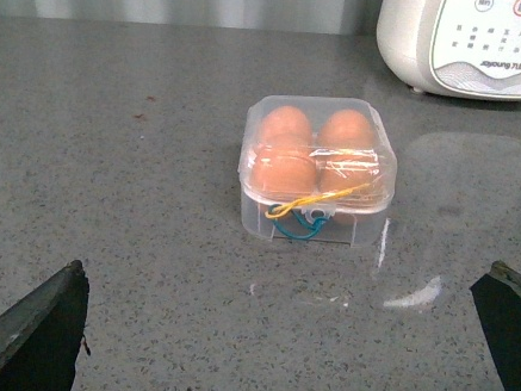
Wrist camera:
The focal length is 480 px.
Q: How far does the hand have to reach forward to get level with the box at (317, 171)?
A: Still 18.4 cm.
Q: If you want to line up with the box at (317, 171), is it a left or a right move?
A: Confirmed: right.
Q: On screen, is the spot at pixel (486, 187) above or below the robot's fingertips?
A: In the image, the spot at pixel (486, 187) is above the robot's fingertips.
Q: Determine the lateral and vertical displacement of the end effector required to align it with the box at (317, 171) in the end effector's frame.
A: The gripper should go 4.1 cm to the right and 7.6 cm down.
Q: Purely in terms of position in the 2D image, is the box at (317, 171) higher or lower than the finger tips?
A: In the 2D image, the box at (317, 171) appears higher than the finger tips.
